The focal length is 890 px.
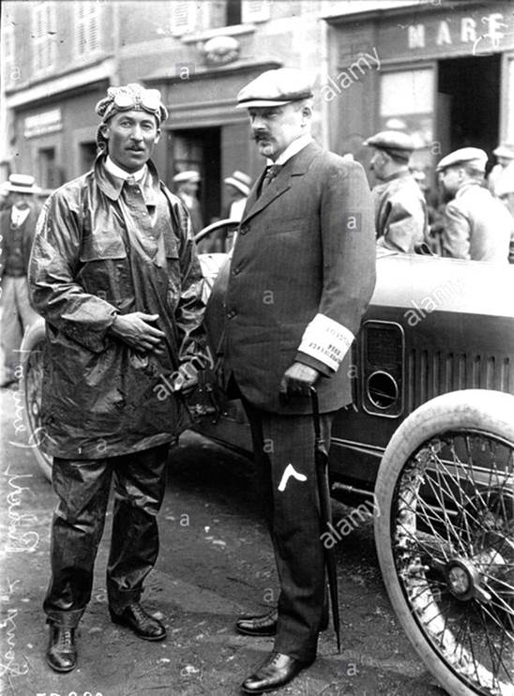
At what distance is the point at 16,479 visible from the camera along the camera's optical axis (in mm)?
5035

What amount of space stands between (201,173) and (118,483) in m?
12.0

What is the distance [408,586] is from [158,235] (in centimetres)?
146

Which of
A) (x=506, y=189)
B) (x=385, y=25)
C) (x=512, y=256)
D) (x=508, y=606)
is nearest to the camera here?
(x=508, y=606)

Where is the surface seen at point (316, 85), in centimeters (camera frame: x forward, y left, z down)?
(1198, -80, -353)

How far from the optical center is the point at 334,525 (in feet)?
14.4

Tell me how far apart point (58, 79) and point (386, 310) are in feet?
46.0

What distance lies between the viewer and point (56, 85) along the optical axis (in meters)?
15.9

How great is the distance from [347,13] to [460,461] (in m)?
9.56

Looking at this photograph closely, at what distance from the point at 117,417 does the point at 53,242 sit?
24.8 inches

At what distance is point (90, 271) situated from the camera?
303cm

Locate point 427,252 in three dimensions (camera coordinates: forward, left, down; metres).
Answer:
(4.17, -0.80, -0.45)

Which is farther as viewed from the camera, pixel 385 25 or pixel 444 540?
pixel 385 25

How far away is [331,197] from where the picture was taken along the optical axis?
2.69m

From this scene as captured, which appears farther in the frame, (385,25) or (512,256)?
(385,25)

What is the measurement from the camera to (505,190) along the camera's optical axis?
557 centimetres

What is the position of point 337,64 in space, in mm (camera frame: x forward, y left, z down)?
(11594, -1045, -3698)

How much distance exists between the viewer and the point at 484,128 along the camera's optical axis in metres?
10.2

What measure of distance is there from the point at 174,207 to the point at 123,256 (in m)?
0.34

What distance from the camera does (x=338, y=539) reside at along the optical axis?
4086mm

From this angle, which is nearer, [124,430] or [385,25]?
[124,430]

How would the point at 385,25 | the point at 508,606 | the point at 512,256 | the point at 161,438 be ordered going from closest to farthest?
1. the point at 508,606
2. the point at 161,438
3. the point at 512,256
4. the point at 385,25

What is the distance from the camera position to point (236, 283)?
2.93 metres
